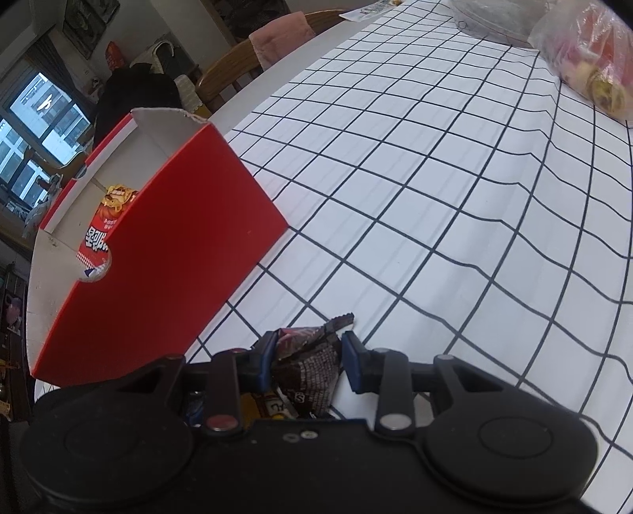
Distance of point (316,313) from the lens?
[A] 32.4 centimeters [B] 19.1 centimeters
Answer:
B
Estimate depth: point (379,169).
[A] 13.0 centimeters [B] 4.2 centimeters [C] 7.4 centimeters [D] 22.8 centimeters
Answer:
D
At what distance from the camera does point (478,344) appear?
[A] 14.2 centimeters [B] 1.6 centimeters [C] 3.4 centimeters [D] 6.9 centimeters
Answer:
A
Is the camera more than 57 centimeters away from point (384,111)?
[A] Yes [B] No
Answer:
B
